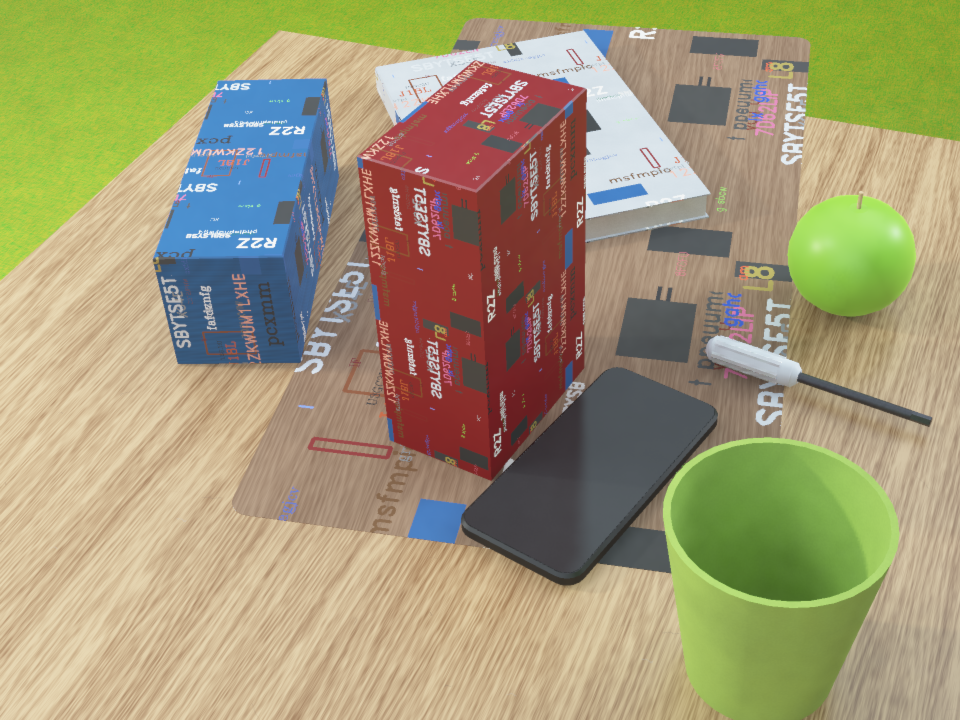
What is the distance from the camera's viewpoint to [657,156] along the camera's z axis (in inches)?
34.94

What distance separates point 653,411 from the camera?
716mm

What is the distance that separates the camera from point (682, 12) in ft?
8.27

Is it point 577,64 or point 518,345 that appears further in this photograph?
point 577,64

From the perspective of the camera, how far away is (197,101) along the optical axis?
2.34 meters

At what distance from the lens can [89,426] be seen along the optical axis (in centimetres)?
73.9

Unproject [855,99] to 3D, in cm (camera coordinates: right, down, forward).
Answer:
(61.6, -42.8, 225.4)

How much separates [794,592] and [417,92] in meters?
0.49

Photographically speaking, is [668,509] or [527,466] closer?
[668,509]

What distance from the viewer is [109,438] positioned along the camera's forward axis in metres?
0.73

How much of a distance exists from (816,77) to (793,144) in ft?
4.83

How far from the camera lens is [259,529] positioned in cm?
67.5

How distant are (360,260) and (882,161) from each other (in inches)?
13.84

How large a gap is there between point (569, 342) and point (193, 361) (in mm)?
214

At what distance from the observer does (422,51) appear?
2.44m

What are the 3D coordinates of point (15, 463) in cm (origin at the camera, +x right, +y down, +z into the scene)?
(-24.3, 5.4, 71.9)

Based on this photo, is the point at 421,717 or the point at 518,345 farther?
the point at 518,345

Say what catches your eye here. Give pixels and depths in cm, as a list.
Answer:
- phone [589, 475]: 68.2 cm
- cup [779, 551]: 60.2 cm
